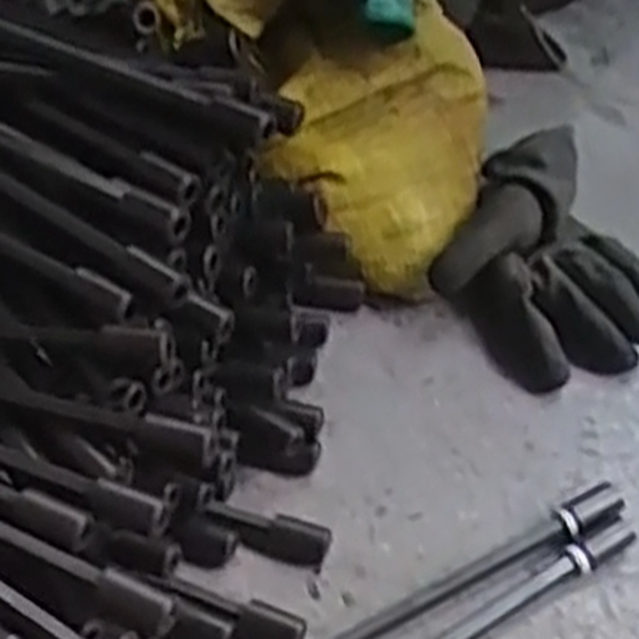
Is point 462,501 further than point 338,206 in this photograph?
No

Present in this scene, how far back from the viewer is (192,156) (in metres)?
0.548

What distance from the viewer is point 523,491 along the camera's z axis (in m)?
0.621

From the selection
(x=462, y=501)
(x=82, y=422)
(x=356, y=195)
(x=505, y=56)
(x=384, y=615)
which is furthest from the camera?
(x=505, y=56)

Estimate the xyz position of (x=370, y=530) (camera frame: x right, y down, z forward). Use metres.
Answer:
(0.026, 0.110, 0.595)

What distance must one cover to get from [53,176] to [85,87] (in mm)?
51

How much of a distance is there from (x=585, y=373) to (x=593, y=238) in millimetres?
105

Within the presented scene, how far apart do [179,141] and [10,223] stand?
0.088m

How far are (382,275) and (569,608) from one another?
23.2 cm

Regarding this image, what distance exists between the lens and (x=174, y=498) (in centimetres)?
54.1

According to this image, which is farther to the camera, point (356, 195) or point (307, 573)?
point (356, 195)

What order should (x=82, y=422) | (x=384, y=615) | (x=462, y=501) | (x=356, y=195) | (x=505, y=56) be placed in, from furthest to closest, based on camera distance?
(x=505, y=56), (x=356, y=195), (x=462, y=501), (x=384, y=615), (x=82, y=422)

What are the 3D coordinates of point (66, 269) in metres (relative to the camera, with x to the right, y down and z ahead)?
(-0.113, -0.022, 0.507)

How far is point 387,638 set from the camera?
54.9 centimetres

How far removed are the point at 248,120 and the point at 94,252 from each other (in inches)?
3.60

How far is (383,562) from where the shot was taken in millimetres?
583

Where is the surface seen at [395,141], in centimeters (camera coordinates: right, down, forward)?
(4.5, -10.8, 71.7)

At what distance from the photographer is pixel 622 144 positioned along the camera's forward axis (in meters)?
0.826

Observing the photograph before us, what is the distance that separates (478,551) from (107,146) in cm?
27.6

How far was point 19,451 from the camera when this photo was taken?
467 millimetres

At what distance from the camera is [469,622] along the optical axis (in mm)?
559

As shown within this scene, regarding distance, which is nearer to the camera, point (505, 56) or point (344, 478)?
point (344, 478)

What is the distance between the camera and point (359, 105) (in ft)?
2.393
